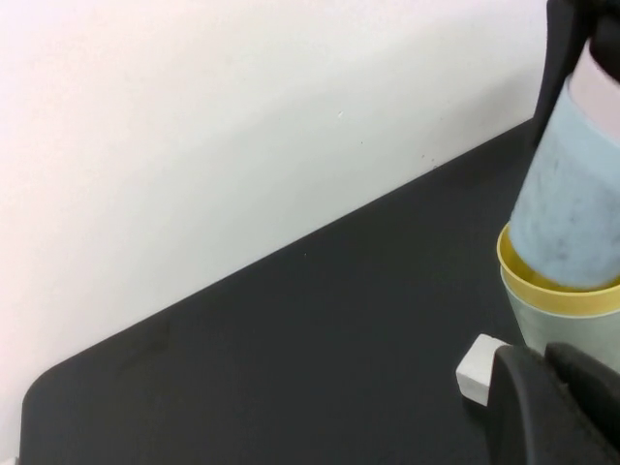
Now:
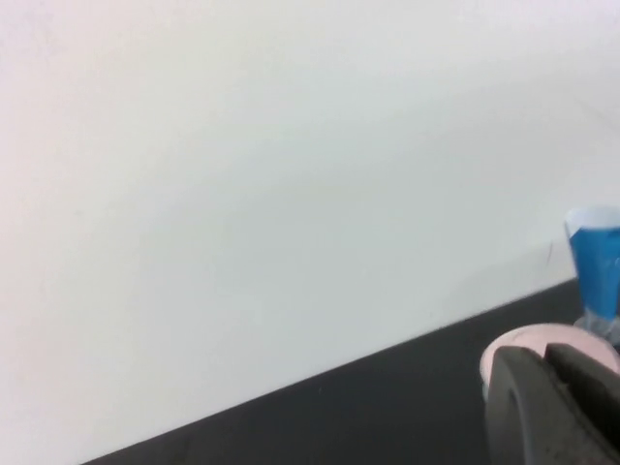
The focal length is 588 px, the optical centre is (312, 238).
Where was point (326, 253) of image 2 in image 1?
[295, 98]
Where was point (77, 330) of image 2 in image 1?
[16, 224]
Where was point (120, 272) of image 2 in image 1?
[49, 150]
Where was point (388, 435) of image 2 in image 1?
[386, 294]
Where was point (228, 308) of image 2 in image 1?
[188, 178]
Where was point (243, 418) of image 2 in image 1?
[227, 293]
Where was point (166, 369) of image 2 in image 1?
[131, 253]
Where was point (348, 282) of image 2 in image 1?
[324, 130]
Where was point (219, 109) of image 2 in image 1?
out of view
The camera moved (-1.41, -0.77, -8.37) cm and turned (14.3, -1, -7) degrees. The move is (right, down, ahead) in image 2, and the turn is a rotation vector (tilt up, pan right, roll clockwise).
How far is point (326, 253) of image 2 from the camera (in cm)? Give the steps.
In image 1: (295, 98)
Lens distortion: small
Corrected for the turn = (295, 98) rotated by (-14.3, 1, 7) degrees = (313, 247)
Parallax in x = 313 - 326 = -13 px
Pixels from centre = 313 - 312 = 1 px
Depth = (focal length * move right - pixels from centre * move ahead) / parallax = (588 * (-1.41) - 1 * (-8.37)) / (-13) = (-829.08 - (-8.37)) / (-13) = -820.71 / (-13) = 63.1 cm
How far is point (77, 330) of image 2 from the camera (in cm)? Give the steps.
In image 1: (16, 224)
Lens distortion: small
Corrected for the turn = (16, 224) rotated by (-14.3, 1, 7) degrees = (19, 336)
Parallax in x = 19 - 77 = -58 px
Pixels from centre = 19 - 312 = -293 px
Depth = (focal length * move right - pixels from centre * move ahead) / parallax = (588 * (-1.41) - (-293) * (-8.37)) / (-58) = (-829.08 - 2452.41) / (-58) = -3281.49 / (-58) = 56.6 cm
